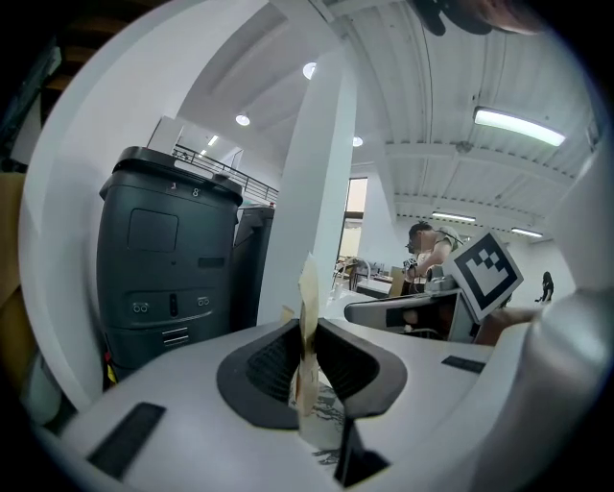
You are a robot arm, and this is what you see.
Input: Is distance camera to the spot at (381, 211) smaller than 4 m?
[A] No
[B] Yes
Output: [A] No
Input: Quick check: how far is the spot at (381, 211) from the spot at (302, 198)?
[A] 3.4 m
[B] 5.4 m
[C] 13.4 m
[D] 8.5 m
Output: [B] 5.4 m
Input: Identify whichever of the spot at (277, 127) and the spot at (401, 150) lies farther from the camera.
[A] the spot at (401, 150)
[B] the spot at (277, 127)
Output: [B] the spot at (277, 127)
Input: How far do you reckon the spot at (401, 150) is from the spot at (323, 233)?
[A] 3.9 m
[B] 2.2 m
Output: [B] 2.2 m
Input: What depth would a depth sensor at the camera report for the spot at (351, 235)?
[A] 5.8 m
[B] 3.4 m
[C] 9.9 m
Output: [A] 5.8 m
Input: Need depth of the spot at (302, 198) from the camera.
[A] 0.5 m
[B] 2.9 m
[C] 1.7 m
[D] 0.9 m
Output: [A] 0.5 m
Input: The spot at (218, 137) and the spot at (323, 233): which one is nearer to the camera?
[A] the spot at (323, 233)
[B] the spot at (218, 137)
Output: [A] the spot at (323, 233)
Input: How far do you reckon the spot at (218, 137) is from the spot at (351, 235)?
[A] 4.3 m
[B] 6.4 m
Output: [B] 6.4 m
